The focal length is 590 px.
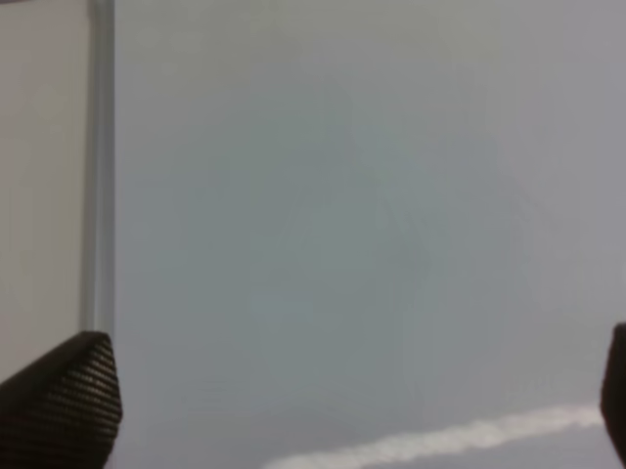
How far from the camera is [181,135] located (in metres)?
0.474

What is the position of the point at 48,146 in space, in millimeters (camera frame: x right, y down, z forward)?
(-216, -74, 479)

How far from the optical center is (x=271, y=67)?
0.498 metres

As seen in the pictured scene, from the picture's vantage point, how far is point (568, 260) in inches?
16.55

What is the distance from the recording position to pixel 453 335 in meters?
0.402

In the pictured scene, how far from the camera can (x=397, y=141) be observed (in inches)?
18.28

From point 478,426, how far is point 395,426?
0.052m

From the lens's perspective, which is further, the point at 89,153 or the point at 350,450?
the point at 89,153

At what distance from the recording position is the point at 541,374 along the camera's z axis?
1.280 ft

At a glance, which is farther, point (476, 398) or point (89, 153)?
point (89, 153)

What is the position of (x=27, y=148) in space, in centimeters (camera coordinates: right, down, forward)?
(-23.2, -7.2, 47.9)

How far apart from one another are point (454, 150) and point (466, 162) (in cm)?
1.3

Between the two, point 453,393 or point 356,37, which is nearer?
point 453,393

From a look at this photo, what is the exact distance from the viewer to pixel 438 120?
471 millimetres

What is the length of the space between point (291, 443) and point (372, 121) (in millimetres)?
249

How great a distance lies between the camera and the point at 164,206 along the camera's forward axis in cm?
44.9

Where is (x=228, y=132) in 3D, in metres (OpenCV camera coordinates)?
(-0.072, -0.084, 0.473)

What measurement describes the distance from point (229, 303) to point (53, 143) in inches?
8.02

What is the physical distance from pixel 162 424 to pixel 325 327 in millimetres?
121

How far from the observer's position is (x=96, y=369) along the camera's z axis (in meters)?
0.115

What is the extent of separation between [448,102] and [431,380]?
223mm
